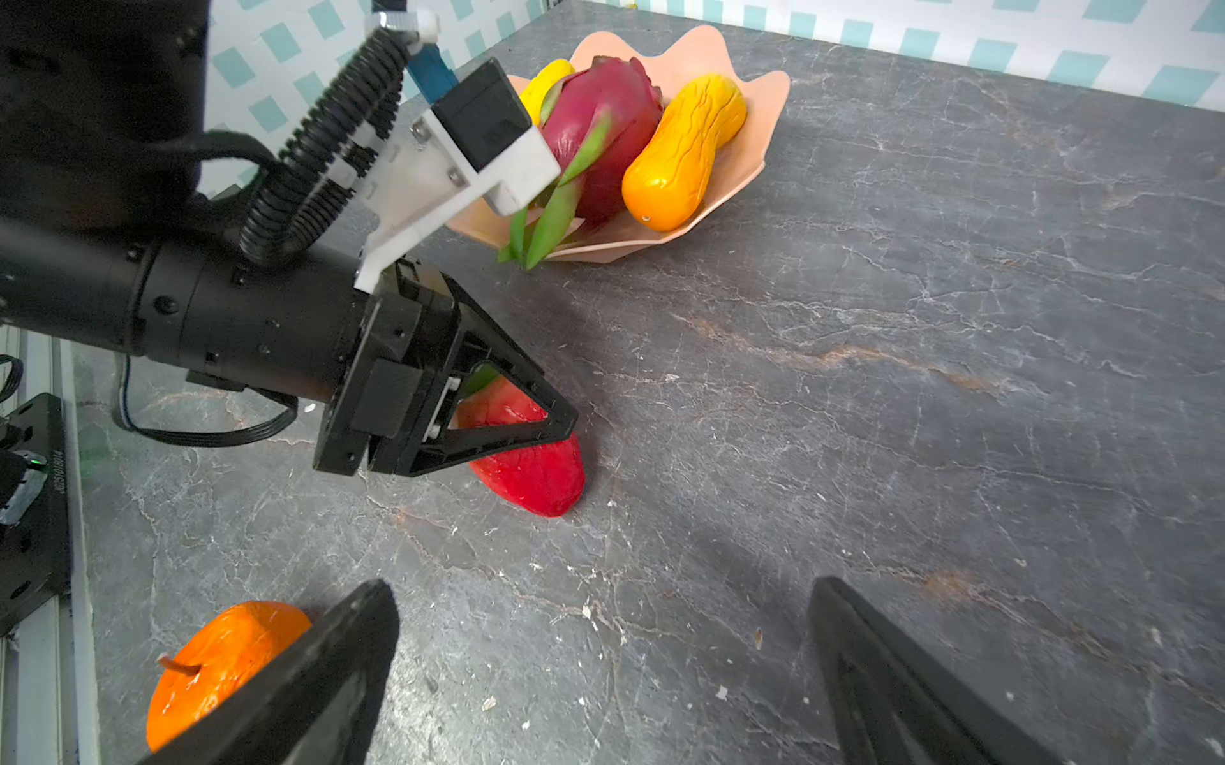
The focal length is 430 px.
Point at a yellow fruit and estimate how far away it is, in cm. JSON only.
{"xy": [665, 179], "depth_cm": 24.8}
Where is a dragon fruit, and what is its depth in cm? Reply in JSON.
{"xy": [601, 109], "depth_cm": 27.0}
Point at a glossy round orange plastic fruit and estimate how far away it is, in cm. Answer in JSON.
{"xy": [231, 649], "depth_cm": 18.3}
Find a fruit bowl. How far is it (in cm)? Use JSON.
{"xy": [695, 57], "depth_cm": 34.1}
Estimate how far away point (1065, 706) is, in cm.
15.5
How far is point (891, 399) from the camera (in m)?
0.225
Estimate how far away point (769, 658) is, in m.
0.179
